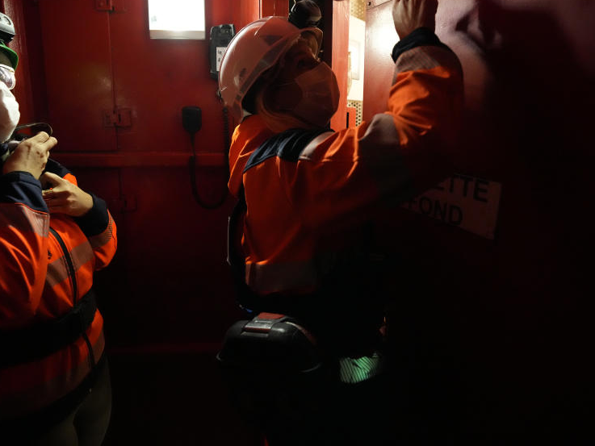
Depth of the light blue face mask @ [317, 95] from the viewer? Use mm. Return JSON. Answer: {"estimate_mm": 1005}
